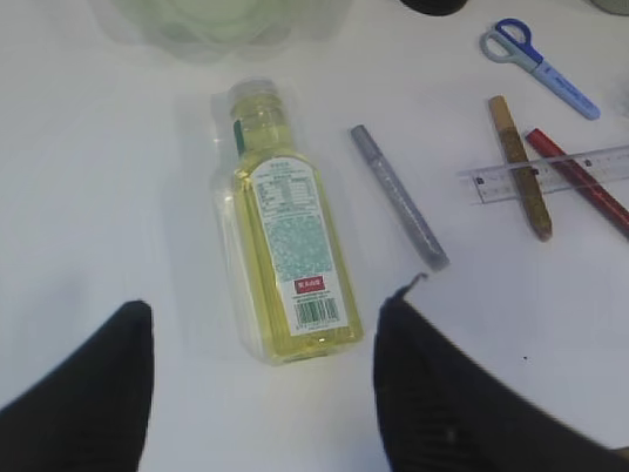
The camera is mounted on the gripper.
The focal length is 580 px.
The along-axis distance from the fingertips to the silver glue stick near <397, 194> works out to 32 cm.
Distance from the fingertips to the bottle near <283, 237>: 25 cm.
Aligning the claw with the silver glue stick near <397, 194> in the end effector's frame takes 11 cm right and 9 cm down.
